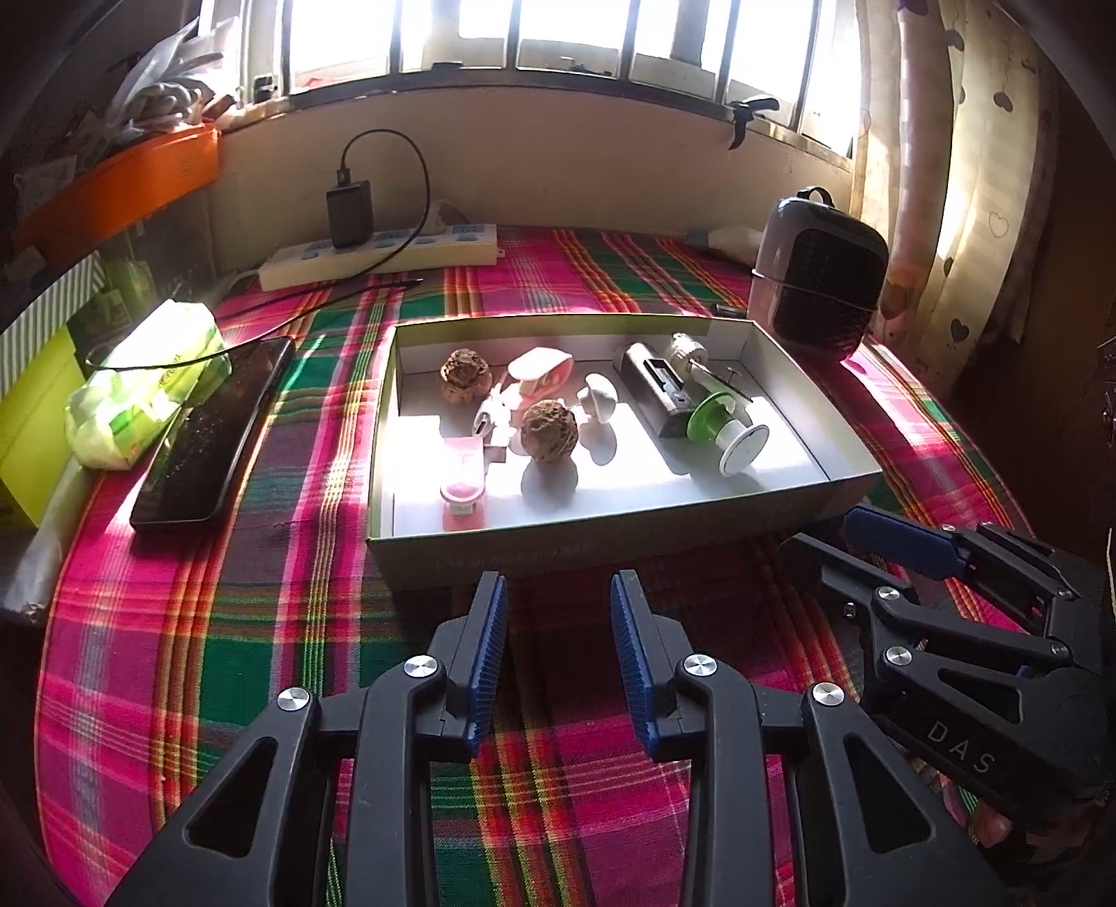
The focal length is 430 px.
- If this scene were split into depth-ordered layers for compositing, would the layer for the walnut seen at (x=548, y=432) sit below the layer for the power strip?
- No.
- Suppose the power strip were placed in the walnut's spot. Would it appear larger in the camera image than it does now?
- Yes.
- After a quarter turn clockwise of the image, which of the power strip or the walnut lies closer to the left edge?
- The walnut.
